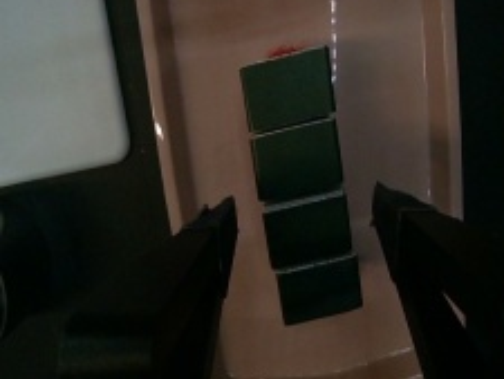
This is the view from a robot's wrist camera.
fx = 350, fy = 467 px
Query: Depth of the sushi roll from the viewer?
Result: 6 inches.
